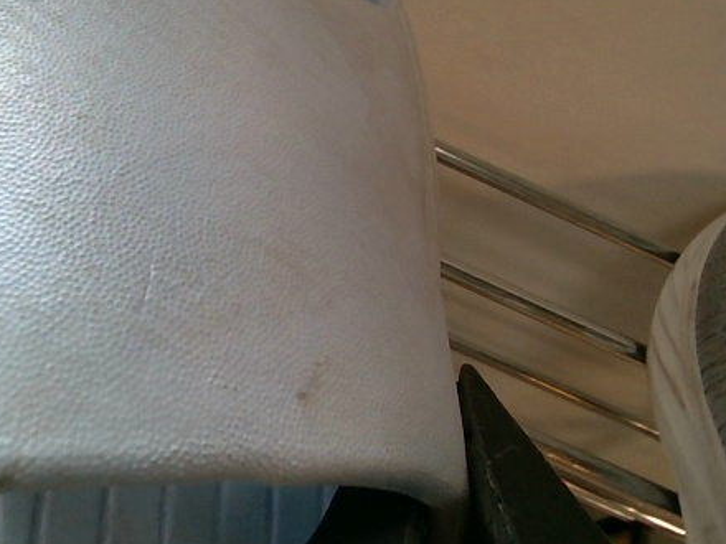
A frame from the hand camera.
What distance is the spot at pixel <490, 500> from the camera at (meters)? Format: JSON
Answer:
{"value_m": 0.070}
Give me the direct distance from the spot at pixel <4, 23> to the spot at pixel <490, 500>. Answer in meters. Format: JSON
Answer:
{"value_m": 0.070}
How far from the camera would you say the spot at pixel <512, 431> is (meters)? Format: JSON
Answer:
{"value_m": 0.080}
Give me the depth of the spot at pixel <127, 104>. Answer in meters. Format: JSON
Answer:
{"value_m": 0.066}
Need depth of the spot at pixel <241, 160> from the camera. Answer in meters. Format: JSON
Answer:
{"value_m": 0.068}
